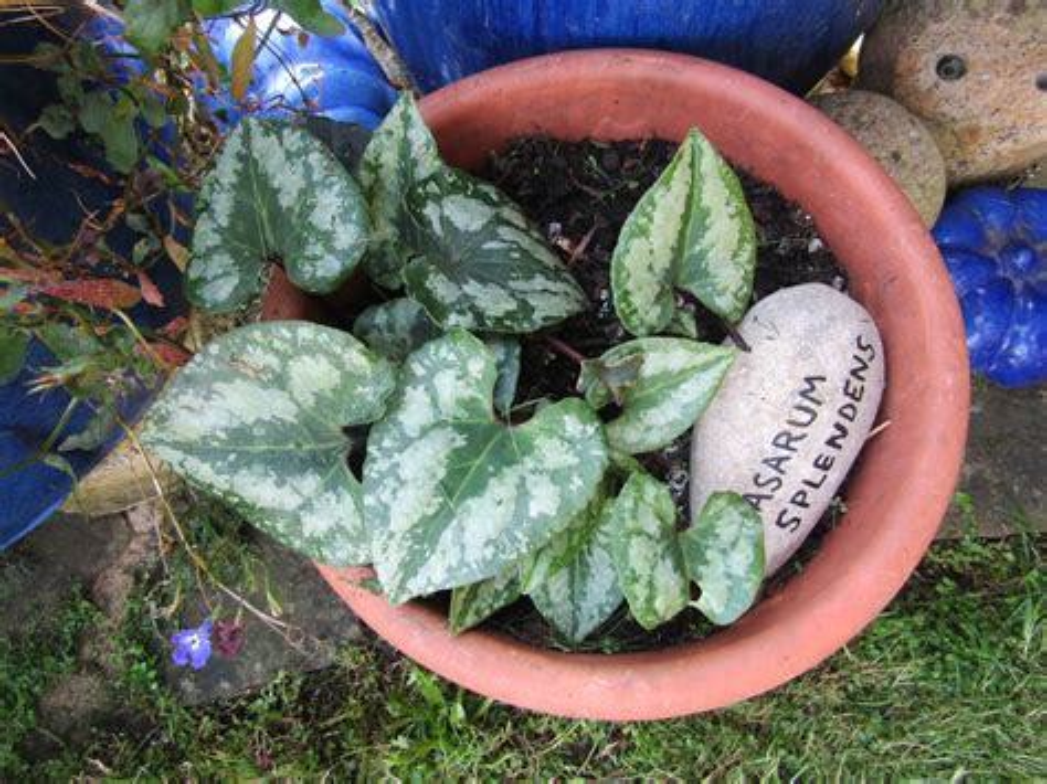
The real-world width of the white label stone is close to 82 millimeters.
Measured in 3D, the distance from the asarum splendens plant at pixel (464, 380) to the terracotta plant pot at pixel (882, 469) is 244 millimeters.
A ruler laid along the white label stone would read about 159 millimeters.
